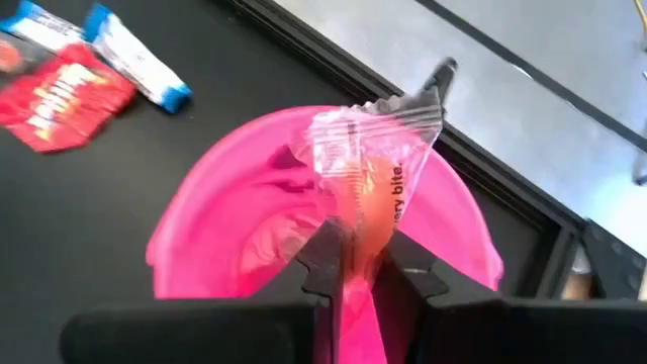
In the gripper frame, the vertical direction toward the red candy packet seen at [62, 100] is up.
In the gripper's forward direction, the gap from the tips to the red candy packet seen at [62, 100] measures 15.6 cm.
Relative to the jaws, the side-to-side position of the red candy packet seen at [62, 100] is 20.8 cm to the left.
